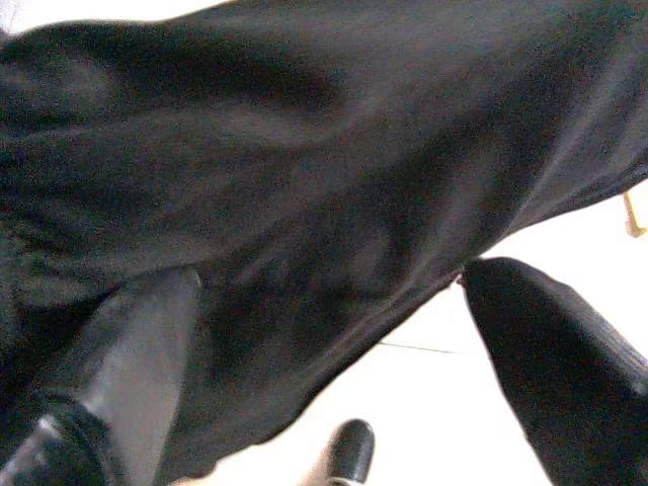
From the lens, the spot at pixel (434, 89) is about 3.6 inches away.
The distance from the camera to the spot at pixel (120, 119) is 3.2 inches.
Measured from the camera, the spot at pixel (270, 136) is 3.3 inches away.
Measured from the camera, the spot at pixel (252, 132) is 3.3 inches away.
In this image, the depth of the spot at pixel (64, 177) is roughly 3.1 inches.
